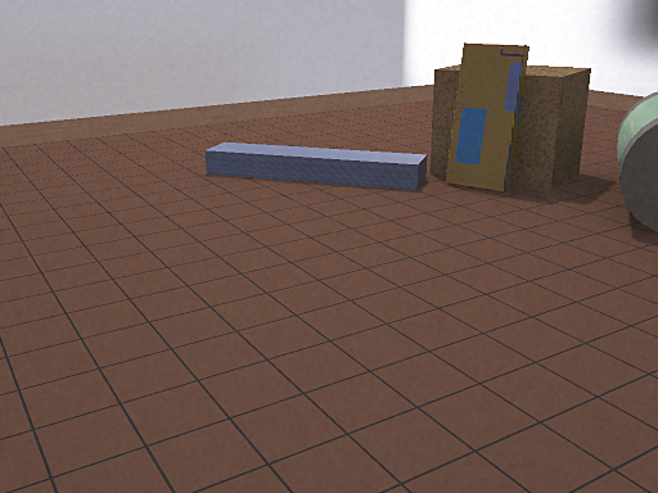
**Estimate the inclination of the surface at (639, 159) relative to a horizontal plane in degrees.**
90

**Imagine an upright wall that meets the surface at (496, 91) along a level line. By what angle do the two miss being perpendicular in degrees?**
79

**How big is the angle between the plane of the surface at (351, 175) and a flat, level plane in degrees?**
90

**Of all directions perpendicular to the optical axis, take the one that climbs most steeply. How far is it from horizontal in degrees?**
70

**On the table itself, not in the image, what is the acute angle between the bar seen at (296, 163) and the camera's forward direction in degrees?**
71

